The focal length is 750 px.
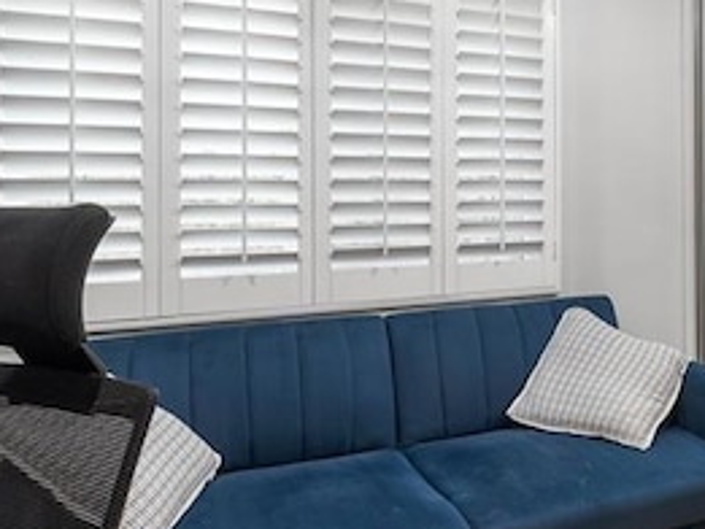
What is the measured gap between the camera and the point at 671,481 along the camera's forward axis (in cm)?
214

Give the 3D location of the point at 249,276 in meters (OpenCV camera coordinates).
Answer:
(-0.31, 0.03, 2.66)

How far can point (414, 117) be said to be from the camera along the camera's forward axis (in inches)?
108

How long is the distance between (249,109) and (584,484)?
1.59 meters

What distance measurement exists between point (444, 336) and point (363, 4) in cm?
122

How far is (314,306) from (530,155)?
1.02 m

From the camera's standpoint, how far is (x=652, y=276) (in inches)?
125

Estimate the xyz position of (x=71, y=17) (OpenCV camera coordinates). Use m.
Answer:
(-0.82, -0.76, 2.44)

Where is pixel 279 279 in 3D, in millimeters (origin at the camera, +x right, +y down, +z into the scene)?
(-221, 40, 2687)

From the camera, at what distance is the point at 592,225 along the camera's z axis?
3.08 m

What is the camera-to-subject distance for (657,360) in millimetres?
2499

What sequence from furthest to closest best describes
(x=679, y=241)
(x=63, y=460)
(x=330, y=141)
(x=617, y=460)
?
(x=679, y=241)
(x=330, y=141)
(x=617, y=460)
(x=63, y=460)

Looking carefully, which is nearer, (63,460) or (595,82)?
(63,460)

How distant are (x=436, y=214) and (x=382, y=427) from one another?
79 centimetres

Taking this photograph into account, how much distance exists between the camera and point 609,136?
306 cm

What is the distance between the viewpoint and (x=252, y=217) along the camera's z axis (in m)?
2.64

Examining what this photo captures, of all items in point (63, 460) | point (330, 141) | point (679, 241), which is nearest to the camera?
point (63, 460)

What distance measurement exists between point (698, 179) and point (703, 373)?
3.63ft

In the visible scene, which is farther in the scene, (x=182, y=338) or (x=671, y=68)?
(x=671, y=68)

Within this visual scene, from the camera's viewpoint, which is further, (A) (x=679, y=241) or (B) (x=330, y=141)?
(A) (x=679, y=241)

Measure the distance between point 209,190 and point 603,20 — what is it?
69.0 inches

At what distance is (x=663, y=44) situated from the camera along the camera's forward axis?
3.09 metres

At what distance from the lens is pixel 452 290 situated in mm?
2877
